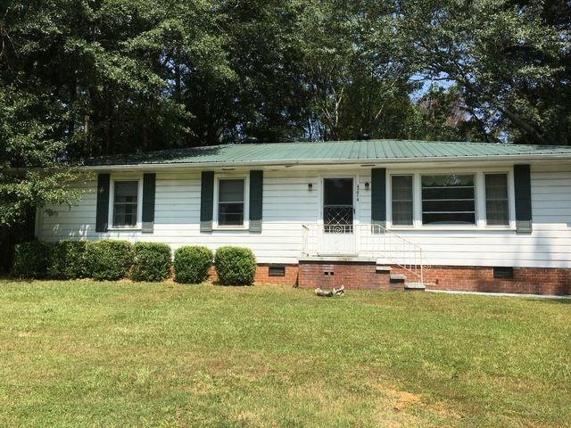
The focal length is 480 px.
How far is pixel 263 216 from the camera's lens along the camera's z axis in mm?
12250

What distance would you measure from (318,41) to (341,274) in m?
12.5

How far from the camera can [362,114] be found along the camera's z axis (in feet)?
77.1

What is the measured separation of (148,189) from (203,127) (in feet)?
34.3

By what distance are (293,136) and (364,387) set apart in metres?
20.7

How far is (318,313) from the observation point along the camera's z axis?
304 inches

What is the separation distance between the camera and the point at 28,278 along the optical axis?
484 inches

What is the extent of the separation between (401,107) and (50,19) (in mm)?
16789

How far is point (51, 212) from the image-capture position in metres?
12.6

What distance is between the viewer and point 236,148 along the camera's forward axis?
1480cm

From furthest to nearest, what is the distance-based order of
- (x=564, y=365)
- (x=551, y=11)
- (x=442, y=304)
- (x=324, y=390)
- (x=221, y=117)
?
(x=221, y=117)
(x=551, y=11)
(x=442, y=304)
(x=564, y=365)
(x=324, y=390)

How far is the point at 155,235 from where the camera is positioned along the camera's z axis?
41.8 feet

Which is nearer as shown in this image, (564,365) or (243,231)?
(564,365)

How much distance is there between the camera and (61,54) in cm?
1357

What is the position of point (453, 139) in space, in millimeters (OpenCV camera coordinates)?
(7620, -3376, 21578)

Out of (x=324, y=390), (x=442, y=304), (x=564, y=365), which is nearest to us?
(x=324, y=390)

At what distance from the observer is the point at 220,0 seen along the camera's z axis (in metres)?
17.8

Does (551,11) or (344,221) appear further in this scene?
(551,11)

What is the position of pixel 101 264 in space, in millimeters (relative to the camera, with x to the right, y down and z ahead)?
(-4624, 1265, 11953)

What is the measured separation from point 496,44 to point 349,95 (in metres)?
7.16

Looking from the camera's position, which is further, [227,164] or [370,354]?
[227,164]

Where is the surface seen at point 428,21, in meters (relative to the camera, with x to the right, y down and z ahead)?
(5.26, -7.07, 17.50)

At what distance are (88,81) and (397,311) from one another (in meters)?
10.3
